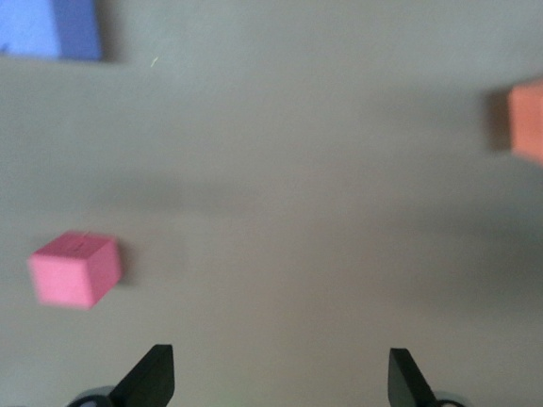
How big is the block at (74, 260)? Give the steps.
Real span ≈ 8.8 cm
Edges: (74, 232), (74, 307)
Span in the image = 307 − 232 = 75 px
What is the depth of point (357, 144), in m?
0.37
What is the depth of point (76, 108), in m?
0.37
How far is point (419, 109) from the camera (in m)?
0.35
